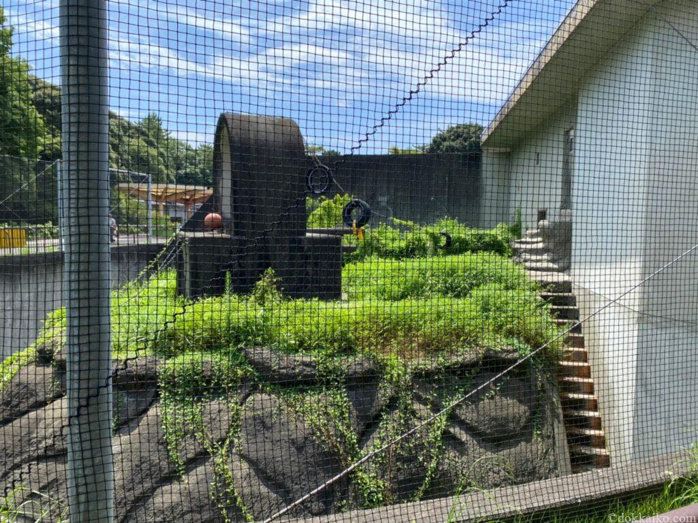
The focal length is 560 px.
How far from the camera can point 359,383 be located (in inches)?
136

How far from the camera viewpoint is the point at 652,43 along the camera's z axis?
166 inches

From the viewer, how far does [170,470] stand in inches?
117

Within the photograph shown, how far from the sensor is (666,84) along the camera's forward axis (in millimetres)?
4219

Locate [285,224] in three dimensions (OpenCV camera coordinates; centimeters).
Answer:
(-52, -30, 459)

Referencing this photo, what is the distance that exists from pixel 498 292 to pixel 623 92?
2078mm

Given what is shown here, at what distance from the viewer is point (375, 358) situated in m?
3.52

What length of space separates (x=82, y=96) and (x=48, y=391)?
7.69ft

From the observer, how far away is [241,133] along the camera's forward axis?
450 centimetres

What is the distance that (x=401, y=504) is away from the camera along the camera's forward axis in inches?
108

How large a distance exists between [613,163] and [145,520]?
4.54m

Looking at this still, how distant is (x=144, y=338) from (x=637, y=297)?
11.5 ft

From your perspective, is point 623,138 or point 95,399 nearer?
point 95,399

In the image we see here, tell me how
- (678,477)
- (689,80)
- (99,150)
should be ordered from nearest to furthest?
1. (99,150)
2. (678,477)
3. (689,80)

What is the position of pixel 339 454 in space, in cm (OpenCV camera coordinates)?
(-6, 110, 320)

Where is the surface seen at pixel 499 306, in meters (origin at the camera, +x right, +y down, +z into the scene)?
(1.13, 0.34, 4.21)

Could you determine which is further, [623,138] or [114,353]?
[623,138]

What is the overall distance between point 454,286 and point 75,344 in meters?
3.61

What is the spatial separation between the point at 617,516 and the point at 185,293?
3.34 m

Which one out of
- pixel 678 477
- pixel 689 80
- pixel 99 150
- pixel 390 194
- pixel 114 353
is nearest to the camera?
pixel 99 150

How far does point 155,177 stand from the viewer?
2924 millimetres

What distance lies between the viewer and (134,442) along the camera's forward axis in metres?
2.99

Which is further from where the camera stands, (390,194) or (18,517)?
(390,194)
